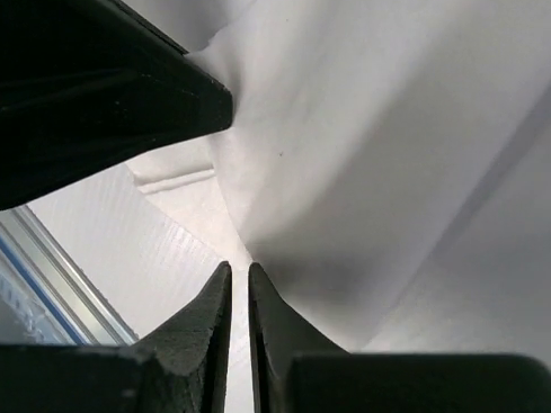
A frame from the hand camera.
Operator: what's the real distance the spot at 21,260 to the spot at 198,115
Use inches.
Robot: 9.4 inches
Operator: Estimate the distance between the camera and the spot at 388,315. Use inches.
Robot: 5.6 inches
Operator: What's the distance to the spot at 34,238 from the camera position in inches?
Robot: 10.9 inches
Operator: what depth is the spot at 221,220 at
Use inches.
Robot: 6.3 inches
